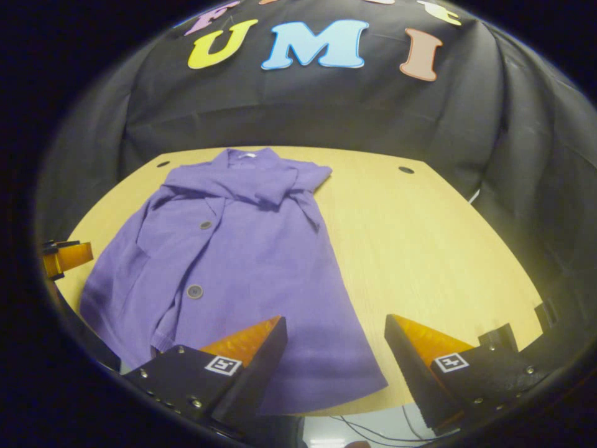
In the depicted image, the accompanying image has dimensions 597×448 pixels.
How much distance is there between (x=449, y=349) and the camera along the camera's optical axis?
62 mm

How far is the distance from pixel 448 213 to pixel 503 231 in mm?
391

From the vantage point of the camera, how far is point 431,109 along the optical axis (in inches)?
19.19

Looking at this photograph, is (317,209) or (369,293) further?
(317,209)

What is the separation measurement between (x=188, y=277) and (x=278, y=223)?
15.6cm

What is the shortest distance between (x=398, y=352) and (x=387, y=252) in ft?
0.618

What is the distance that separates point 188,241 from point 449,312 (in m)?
0.359

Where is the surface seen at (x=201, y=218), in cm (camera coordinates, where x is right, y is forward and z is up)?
(-16.0, 29.9, 1.0)

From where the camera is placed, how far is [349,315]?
17.2 cm

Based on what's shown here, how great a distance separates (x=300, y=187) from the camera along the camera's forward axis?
1.162ft

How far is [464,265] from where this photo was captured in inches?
8.85

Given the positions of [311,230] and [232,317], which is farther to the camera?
[311,230]

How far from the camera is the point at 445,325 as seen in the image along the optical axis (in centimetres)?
15.3

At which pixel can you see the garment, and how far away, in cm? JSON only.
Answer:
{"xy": [236, 248], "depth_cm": 25.1}

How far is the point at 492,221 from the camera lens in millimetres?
466

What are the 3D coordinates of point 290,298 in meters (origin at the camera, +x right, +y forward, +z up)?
(-0.010, 0.193, -0.087)

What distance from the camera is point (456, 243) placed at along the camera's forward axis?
265 millimetres

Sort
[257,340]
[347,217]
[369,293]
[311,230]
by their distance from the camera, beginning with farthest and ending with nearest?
[347,217]
[311,230]
[369,293]
[257,340]
